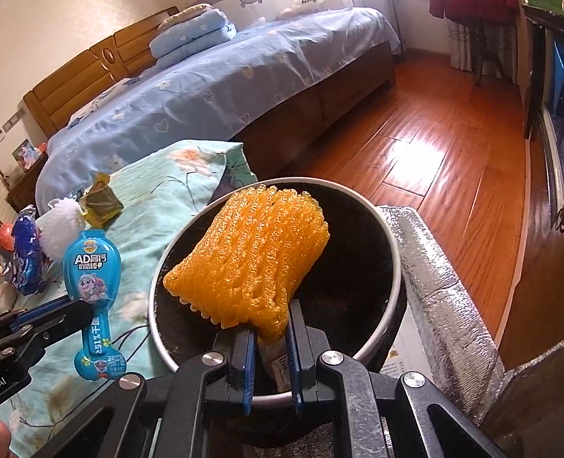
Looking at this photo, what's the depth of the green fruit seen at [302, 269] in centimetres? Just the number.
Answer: not in this picture
What is the Euclidean distance between the round black bin seen at [388, 243] and point [78, 335] in centimetres? Just the number.
Answer: 27
Estimate depth: point [197, 85]. (Unit: centimetres) Just the number.
Answer: 63
The silver foil mat seen at [438, 287] is how far from the camera in centimetres? Just the number.
Answer: 37
Find the distance between point [305, 48] and point [220, 28]. (Unit: centimetres) Just the number.
Answer: 95
